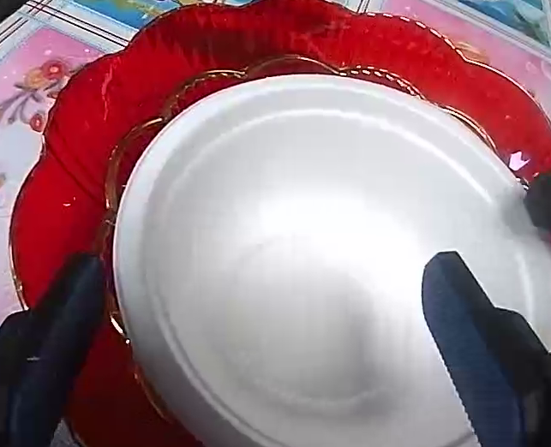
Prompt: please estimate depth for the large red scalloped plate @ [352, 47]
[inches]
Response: 8.0 inches

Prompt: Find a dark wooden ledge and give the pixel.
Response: There isn't a dark wooden ledge in this view.

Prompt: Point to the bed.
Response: I can't see the bed here.

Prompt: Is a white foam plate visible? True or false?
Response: True

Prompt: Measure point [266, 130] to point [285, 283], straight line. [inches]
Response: 1.8 inches

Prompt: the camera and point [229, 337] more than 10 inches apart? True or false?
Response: False

